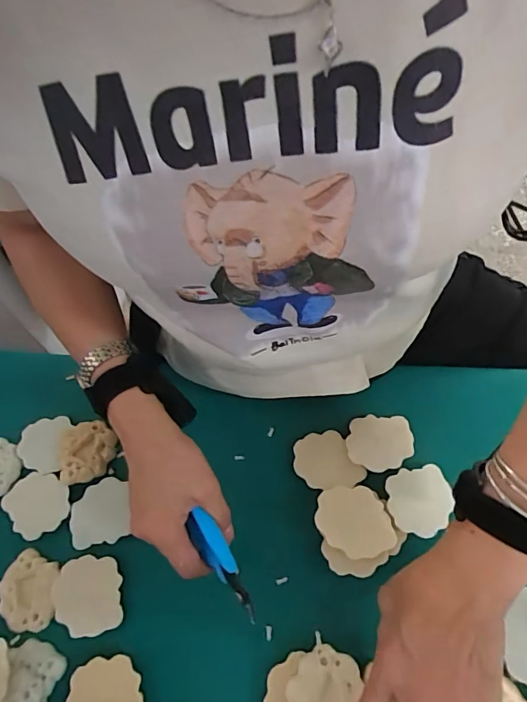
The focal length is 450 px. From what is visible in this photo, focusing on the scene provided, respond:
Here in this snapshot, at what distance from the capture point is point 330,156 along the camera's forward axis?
0.177m

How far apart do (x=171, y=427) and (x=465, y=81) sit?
0.280 metres

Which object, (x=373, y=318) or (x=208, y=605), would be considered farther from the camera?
(x=208, y=605)

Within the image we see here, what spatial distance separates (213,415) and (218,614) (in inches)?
6.90

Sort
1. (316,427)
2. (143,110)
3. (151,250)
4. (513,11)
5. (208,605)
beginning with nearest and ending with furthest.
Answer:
(513,11), (143,110), (151,250), (208,605), (316,427)

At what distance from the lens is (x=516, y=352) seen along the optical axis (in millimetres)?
460

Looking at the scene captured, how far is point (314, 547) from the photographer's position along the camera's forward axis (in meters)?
0.405

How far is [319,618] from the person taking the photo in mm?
370

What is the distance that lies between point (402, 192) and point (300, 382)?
24.6 centimetres

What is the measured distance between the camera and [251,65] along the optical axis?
165 mm

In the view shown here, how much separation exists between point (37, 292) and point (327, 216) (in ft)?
0.873

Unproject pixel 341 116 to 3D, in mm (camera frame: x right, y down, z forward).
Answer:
(29, -87, 168)

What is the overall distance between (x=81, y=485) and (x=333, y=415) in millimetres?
257

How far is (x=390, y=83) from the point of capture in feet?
0.517

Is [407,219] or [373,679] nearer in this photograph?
[407,219]

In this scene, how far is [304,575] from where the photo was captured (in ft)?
1.291

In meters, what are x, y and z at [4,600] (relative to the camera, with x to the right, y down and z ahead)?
(-0.224, 0.216, 0.392)

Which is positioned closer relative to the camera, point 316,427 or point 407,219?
point 407,219

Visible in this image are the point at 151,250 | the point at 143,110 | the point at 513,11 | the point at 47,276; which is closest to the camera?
the point at 513,11

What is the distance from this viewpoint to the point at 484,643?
0.274 meters

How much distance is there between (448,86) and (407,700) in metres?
0.325

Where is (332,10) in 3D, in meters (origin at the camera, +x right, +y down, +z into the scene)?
(0.023, -0.111, 0.148)

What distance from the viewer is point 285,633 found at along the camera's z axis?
1.220 feet
